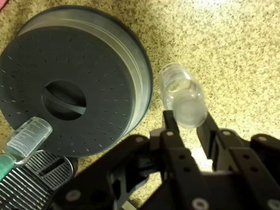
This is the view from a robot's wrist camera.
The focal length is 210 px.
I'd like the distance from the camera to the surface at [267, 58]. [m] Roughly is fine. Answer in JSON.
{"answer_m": 0.36}
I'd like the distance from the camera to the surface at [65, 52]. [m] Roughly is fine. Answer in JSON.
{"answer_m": 0.30}
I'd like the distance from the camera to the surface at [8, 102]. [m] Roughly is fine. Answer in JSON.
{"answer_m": 0.33}
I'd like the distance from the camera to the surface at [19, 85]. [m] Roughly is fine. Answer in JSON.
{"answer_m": 0.32}
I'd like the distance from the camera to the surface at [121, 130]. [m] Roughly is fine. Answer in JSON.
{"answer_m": 0.34}
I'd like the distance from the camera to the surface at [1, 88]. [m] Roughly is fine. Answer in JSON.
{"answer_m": 0.33}
